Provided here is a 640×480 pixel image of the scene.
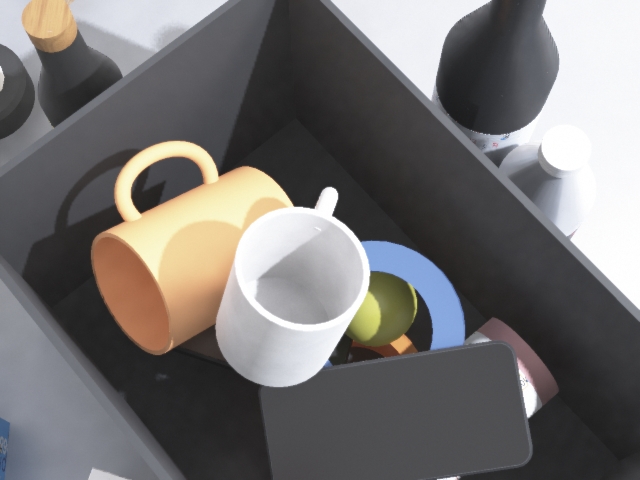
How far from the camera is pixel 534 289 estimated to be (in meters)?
0.669

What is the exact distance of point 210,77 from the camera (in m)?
0.691

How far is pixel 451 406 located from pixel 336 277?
0.109 meters

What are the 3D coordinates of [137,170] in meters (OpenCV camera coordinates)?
(-0.113, -0.043, 0.634)

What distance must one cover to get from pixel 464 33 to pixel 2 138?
410 millimetres

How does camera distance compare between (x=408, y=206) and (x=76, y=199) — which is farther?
(x=408, y=206)

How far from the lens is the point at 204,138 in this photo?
75.8cm

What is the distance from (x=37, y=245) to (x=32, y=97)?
0.198 meters

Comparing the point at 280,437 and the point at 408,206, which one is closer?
the point at 280,437

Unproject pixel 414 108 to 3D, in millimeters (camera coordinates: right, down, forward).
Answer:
(58, -81, 632)

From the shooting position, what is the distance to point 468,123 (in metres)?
0.680

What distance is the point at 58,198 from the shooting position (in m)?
0.672

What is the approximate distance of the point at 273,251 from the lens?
1.997 feet

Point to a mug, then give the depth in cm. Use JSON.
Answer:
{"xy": [295, 288], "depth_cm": 64.2}

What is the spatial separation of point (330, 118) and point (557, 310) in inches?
9.13

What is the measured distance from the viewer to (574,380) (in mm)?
723

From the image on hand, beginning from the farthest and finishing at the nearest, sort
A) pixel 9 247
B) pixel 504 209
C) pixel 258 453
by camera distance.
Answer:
pixel 258 453
pixel 9 247
pixel 504 209

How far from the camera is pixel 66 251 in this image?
0.741 m
